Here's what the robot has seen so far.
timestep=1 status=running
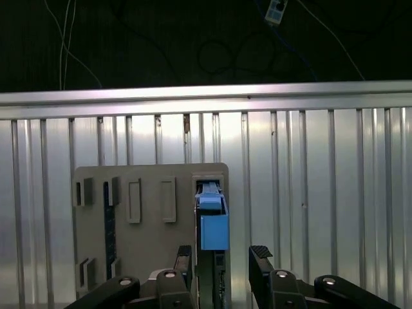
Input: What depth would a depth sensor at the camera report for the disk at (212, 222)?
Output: About 19.2 centimetres.
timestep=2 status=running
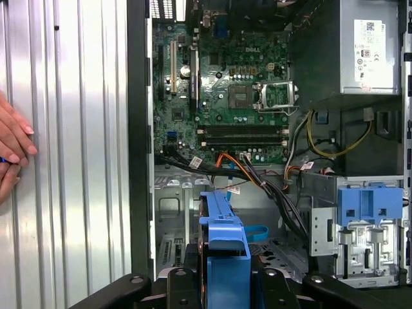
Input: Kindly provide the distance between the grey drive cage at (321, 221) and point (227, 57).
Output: They're about 30.6 centimetres apart.
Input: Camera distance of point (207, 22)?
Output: That's 41.7 centimetres.
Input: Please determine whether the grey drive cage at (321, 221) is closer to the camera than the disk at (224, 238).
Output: No
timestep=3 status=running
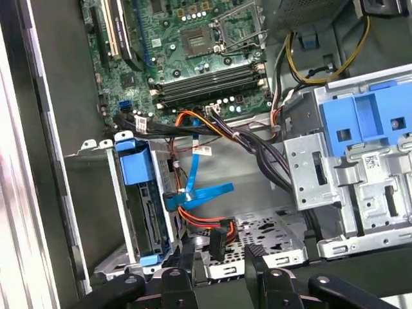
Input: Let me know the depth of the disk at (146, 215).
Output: I'd say 23.5 centimetres.
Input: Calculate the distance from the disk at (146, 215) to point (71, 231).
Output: My estimate is 6.7 centimetres.
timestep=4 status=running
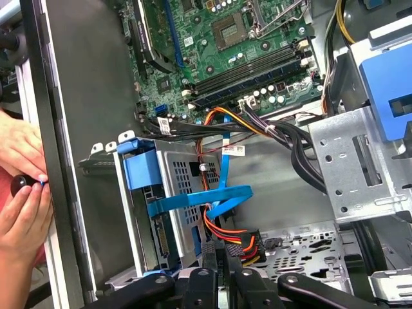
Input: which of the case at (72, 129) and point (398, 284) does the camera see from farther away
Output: The case at (72, 129), it's more distant.
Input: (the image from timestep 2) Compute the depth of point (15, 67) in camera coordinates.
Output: Maybe 43.3 centimetres.
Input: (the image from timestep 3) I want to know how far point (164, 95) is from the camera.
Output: 36.5 centimetres from the camera.
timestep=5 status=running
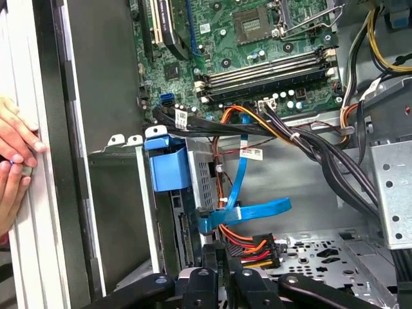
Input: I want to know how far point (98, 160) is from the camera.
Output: Maybe 24.0 centimetres.
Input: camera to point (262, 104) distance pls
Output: That's 28.6 centimetres.
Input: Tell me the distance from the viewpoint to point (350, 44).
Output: The camera is 29.1 centimetres from point (350, 44).
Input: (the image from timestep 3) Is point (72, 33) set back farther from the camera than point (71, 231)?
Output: Yes
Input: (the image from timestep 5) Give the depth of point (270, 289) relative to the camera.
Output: The camera is 10.3 centimetres from point (270, 289).
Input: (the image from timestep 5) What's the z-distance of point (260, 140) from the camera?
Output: That's 26.8 centimetres.
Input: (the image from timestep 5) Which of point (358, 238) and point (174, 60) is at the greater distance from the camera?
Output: Point (174, 60), by depth.
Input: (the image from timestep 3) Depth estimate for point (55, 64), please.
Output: 27.1 centimetres, roughly.
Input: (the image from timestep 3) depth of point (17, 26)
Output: It's about 22.0 centimetres away.
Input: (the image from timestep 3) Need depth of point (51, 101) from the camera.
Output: I'd estimate 22.6 centimetres.
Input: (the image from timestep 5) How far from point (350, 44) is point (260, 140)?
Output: About 15.8 centimetres.
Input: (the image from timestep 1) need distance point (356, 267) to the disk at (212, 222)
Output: My estimate is 28.3 centimetres.
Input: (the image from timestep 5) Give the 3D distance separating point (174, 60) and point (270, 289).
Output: That's roughly 30.6 centimetres.
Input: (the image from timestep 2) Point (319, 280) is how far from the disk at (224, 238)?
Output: I get 4.4 centimetres.
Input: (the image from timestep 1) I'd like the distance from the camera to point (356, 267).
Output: Approximately 35.3 centimetres.
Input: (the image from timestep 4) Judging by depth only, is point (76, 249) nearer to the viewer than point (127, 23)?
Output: Yes
